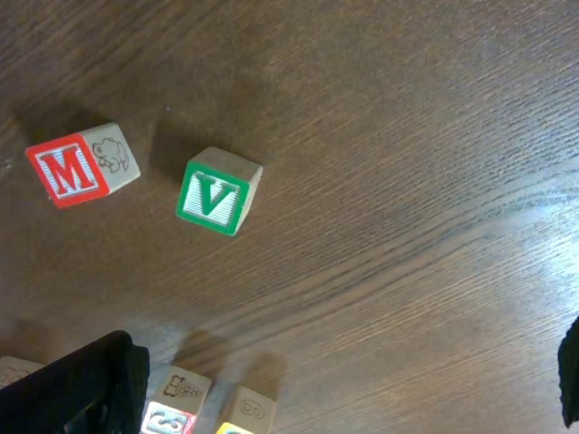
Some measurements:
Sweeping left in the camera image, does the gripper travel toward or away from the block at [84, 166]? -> Toward
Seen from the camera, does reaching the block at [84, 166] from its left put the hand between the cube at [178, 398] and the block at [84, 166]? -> No
